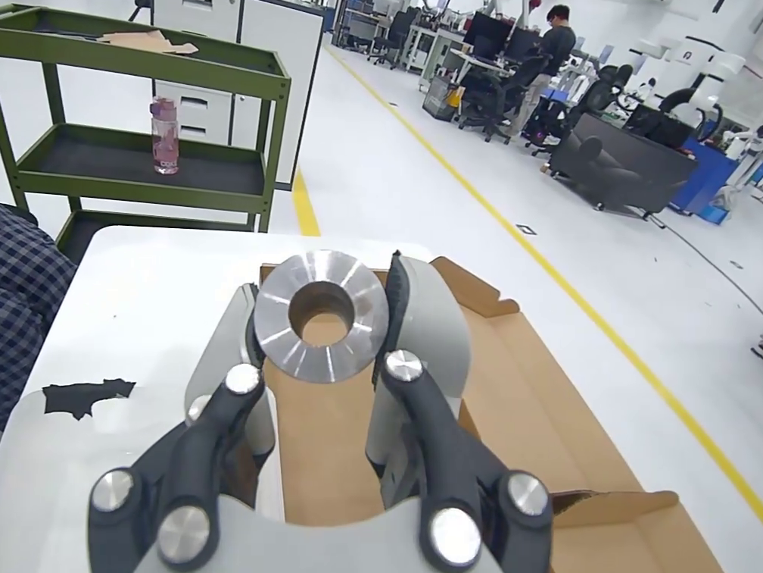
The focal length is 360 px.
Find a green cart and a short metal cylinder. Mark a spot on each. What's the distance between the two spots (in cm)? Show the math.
Green cart: pixel (73, 160), depth: about 101.0 cm
Short metal cylinder: pixel (292, 296), depth: about 10.9 cm
Offset across the image: about 83.9 cm
Depth offset = 101.0 - 10.9 = 90.1 cm
Total distance = sqrt(offset across the image^2 + depth offset^2) = sqrt(83.9^2 + 90.1^2) = 123.1 cm
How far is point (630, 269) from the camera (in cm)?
248.8
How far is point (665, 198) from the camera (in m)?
3.37
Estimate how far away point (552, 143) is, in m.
4.49
